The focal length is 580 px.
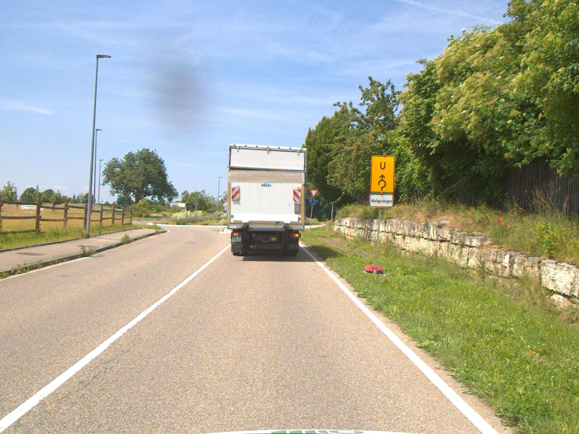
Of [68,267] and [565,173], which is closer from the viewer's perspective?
[565,173]

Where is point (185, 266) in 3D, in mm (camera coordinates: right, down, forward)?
(-3039, 1379, 17007)

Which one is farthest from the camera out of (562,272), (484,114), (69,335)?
(484,114)

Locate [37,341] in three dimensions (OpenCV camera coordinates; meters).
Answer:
(-3.04, 1.43, 7.05)

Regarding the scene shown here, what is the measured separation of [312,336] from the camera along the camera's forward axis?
7669 mm

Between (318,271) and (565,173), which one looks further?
(318,271)

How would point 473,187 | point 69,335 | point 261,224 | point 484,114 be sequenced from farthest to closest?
1. point 473,187
2. point 261,224
3. point 484,114
4. point 69,335

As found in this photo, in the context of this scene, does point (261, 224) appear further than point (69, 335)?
Yes

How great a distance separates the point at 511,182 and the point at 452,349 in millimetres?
12553

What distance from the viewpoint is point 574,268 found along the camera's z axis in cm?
978

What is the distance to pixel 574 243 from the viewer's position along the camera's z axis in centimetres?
1058

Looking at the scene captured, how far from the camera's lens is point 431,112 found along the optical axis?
18.8 metres

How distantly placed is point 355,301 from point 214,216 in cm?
5630

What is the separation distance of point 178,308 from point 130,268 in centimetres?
691

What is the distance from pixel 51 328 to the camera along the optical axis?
7667 mm

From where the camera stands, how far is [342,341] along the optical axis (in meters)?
7.29

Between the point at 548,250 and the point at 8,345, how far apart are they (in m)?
9.13

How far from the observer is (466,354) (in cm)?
638

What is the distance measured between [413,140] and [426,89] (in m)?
1.66

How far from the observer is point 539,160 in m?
15.4

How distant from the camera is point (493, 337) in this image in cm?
705

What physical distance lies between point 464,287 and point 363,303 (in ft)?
10.5

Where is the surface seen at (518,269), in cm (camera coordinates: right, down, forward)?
(454, 100, 1163)
